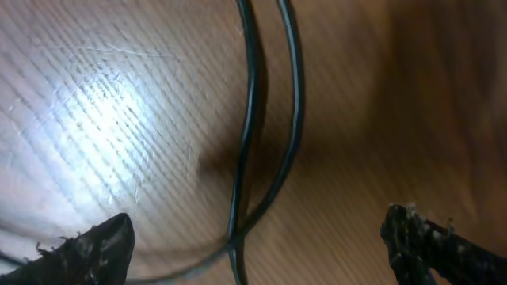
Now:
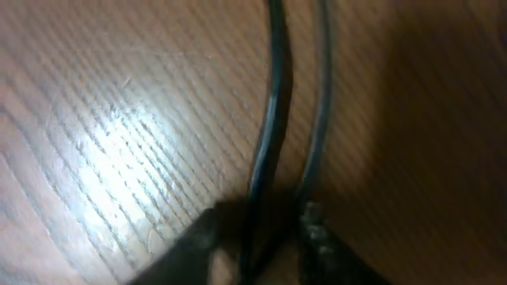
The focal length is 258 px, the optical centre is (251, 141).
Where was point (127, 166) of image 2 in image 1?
[118, 140]
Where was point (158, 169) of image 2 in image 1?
[142, 142]
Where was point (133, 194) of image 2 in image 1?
[123, 160]
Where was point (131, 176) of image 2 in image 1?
[121, 147]
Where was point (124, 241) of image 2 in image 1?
[117, 194]
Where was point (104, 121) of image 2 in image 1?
[99, 105]
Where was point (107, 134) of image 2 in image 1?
[101, 115]
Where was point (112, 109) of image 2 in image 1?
[105, 96]
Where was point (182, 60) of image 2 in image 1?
[159, 60]
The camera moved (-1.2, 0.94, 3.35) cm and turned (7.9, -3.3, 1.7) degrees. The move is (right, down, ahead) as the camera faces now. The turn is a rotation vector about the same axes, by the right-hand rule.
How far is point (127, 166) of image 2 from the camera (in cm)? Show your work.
In image 1: (118, 140)
Lens distortion: small
Without the rotation = (118, 140) rotated by (-7.9, 3.3, -1.7) degrees = (136, 179)
Shift in y = 179 - 166 = 13 px
Pixels from centre = 179 - 141 = 38 px
Depth = (focal length × move down - pixels from centre × move ahead) / shift = (258 × 0.94 - 38 × 3.35) / 13 = (242.52 - 127.3) / 13 = 115.22 / 13 = 8.9 cm
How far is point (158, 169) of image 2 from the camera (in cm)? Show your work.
In image 1: (142, 142)
Lens distortion: small
Without the rotation = (142, 142) rotated by (-7.9, 3.3, -1.7) degrees = (159, 180)
Shift in y = 180 - 169 = 11 px
Pixels from centre = 180 - 141 = 39 px
Depth = (focal length × move down - pixels from centre × move ahead) / shift = (258 × 0.94 - 39 × 3.35) / 11 = (242.52 - 130.65) / 11 = 111.87 / 11 = 10.2 cm
